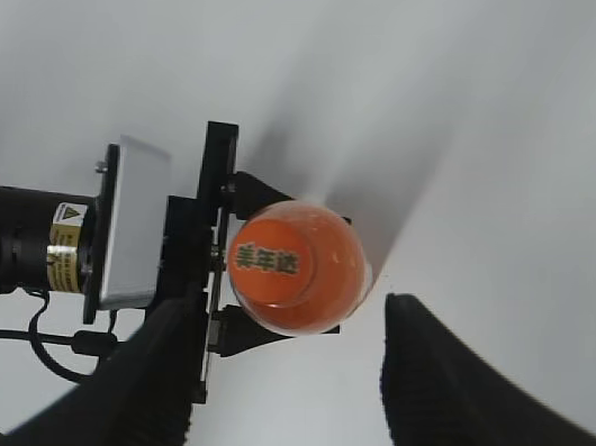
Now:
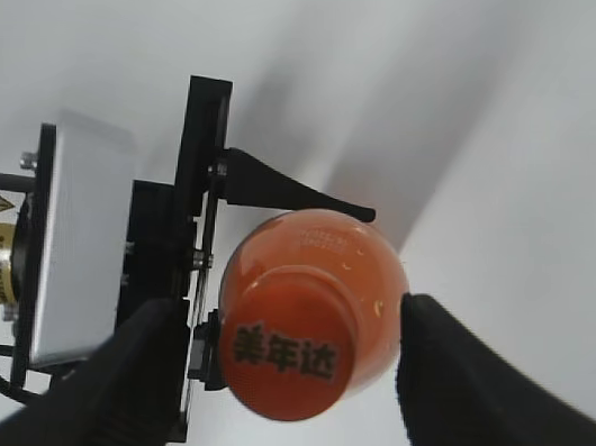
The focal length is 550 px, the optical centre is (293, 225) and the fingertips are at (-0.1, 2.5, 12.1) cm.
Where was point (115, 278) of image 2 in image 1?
[155, 260]
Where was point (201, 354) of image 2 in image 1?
[217, 332]
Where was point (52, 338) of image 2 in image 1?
[116, 283]
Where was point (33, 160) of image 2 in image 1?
[104, 166]
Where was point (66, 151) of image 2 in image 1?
[126, 159]
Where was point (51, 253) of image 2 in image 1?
[115, 223]
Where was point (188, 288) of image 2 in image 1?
[207, 282]
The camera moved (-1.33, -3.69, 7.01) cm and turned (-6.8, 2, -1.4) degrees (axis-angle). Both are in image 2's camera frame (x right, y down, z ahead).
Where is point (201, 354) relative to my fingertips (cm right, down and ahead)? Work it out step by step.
In image 1: (217, 332)
Lens distortion: small
Without the rotation = (217, 332) rotated by (6.8, -2, 1.4) degrees = (197, 264)
Shift in y = 264 − 354 = -90 px
Pixels from centre = 264 − 225 = 39 px
Depth = (focal length × move down − pixels from centre × move ahead) ÷ shift = (550 × (-3.69) − 39 × 7.01) ÷ (-90) = (-2029.5 − 273.39) ÷ (-90) = -2302.89 ÷ (-90) = 25.6 cm
Right of the camera = (x − centre x) × depth ÷ focal length = (201 − 293) × 25.6 ÷ 550 = -4.3 cm
Down from the camera = (y − centre y) × depth ÷ focal length = (354 − 225) × 25.6 ÷ 550 = 6.0 cm
Offset = (right, down, depth) − fingertips = (-4.3, 6.0, 25.6) − (-0.1, 2.5, 12.1) = (-4.2, 3.5, 13.5) cm
Would closing now pinch that exact spot? no
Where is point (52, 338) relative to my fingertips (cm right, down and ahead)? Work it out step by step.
In image 1: (116, 283)
Lens distortion: small
Without the rotation = (116, 283) rotated by (6.8, -2, 1.4) degrees = (95, 213)
Shift in y = 213 − 338 = -125 px
Pixels from centre = 213 − 225 = -12 px
Depth = (focal length × move down − pixels from centre × move ahead) ÷ shift = (550 × (-3.69) − (-12) × 7.01) ÷ (-125) = (-2029.5 − (-84.12)) ÷ (-125) = -1945.38 ÷ (-125) = 15.6 cm
Right of the camera = (x − centre x) × depth ÷ focal length = (52 − 293) × 15.6 ÷ 550 = -6.8 cm
Down from the camera = (y − centre y) × depth ÷ focal length = (338 − 225) × 15.6 ÷ 550 = 3.2 cm
Offset = (right, down, depth) − fingertips = (-6.8, 3.2, 15.6) − (-0.1, 2.5, 12.1) = (-6.7, 0.7, 3.5) cm
Would closing now pinch that exact spot? no
